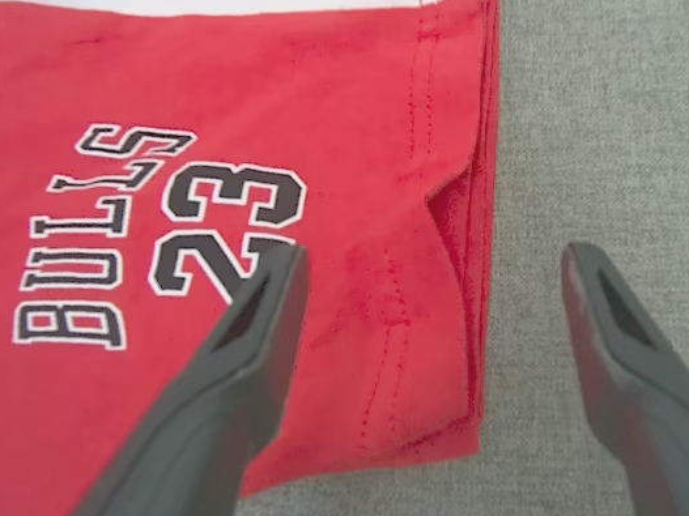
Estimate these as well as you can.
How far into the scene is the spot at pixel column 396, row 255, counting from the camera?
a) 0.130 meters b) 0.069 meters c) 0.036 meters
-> a)
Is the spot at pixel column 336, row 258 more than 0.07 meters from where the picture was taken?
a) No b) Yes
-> b)
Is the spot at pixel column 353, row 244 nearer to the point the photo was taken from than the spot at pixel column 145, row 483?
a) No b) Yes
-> a)
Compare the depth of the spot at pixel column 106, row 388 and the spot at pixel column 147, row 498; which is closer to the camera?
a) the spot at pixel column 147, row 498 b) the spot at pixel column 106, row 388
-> a)
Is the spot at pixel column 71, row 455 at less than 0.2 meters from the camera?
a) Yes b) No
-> a)
